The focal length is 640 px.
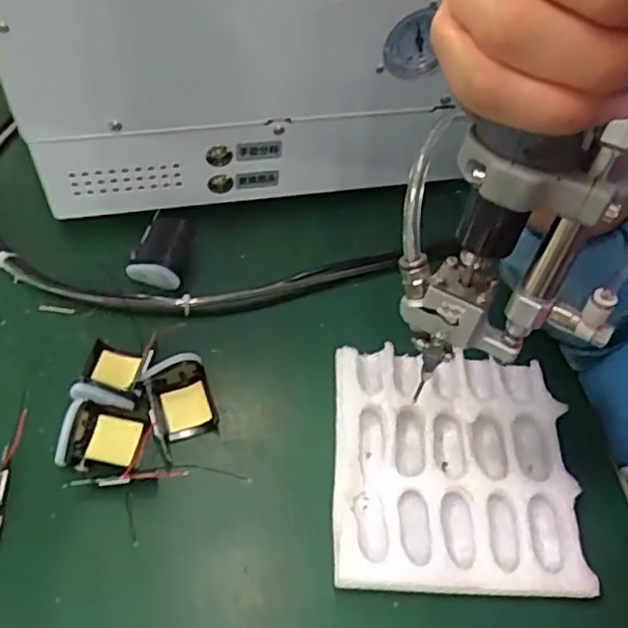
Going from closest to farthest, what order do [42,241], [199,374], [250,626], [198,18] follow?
[250,626], [199,374], [198,18], [42,241]

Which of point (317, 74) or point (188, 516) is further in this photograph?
point (317, 74)

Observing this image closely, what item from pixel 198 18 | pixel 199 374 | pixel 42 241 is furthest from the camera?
pixel 42 241

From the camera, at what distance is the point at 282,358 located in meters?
0.39

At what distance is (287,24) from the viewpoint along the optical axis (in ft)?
1.41

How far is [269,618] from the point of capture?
0.31 metres

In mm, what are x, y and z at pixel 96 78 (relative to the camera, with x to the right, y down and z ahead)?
(-157, -170, 452)

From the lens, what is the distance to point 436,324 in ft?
0.86

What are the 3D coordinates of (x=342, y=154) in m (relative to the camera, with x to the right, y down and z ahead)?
(0.019, -0.106, 0.421)

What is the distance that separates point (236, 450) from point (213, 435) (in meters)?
0.02

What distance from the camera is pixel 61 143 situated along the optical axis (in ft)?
1.21

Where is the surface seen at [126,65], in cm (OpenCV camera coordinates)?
(-13.3, -17.6, 44.4)

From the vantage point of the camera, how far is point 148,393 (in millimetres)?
358

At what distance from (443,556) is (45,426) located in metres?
0.23

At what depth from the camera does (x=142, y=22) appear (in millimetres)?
404

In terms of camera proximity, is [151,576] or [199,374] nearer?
[151,576]

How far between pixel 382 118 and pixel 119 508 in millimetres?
277

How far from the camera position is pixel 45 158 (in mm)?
376

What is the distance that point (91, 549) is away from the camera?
318 mm

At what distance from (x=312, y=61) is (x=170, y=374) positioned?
261mm

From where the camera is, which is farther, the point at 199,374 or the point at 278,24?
the point at 278,24

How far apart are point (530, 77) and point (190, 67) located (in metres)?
0.34

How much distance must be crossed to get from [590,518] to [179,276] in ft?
0.90
